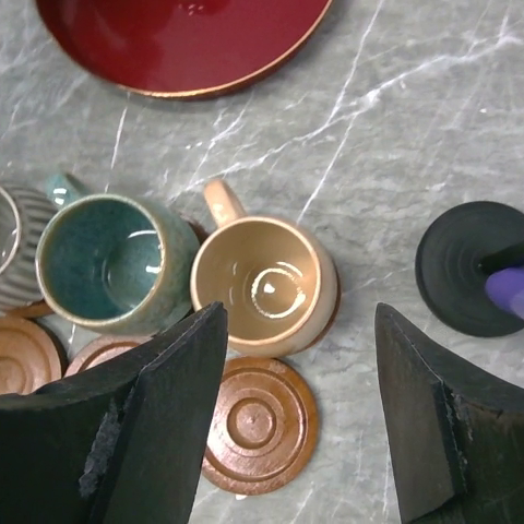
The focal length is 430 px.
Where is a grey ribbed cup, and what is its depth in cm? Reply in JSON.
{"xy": [2, 217], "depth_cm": 36.3}
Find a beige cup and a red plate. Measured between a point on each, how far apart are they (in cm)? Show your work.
Beige cup: at (264, 266), depth ≈ 36.7 cm
Red plate: at (157, 48), depth ≈ 41.0 cm
Gap in the image plane ≈ 23.6 cm
Depth gap = 41.0 - 36.7 = 4.3 cm
Straight-line distance = √(gap in the image plane² + depth gap²) = √(23.6² + 4.3²) = 24.0 cm
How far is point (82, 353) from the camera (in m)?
0.36
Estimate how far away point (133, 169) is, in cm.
39.7
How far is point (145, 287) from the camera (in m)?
0.36
